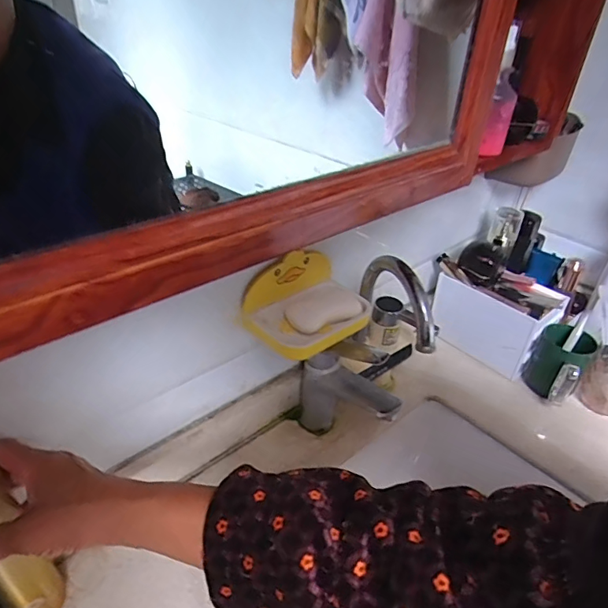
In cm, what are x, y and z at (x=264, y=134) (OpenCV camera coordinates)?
(-12.6, -54.4, 145.5)

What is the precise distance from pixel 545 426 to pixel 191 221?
24.58 inches

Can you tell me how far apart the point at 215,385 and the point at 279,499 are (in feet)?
0.875

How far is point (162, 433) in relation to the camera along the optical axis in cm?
51.8

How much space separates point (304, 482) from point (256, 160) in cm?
142.5

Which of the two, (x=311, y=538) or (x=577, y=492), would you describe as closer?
(x=311, y=538)

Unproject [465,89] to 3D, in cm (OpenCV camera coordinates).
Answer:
(14.9, -19.8, 41.8)

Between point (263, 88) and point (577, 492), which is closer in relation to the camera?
point (577, 492)

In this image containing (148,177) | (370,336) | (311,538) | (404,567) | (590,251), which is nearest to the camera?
(404,567)

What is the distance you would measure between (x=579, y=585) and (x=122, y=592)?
42.2cm

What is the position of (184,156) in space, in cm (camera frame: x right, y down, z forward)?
(-48.1, -58.9, 181.2)

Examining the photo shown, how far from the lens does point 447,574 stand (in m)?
0.241

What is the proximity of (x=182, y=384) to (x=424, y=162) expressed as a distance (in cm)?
34.6

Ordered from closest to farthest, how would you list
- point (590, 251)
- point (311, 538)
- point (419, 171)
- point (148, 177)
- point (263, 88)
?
point (311, 538) → point (419, 171) → point (148, 177) → point (590, 251) → point (263, 88)

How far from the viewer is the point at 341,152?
1.273 metres

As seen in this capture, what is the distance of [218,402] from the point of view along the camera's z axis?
1.875 ft

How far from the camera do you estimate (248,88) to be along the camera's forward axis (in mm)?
1391

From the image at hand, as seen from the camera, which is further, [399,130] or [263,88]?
[263,88]

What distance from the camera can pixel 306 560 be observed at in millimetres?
286

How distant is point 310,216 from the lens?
33.6 centimetres

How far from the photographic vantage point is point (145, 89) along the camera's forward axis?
180.6 cm

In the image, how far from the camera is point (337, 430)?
2.064 feet

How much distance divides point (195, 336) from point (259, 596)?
27.0 cm
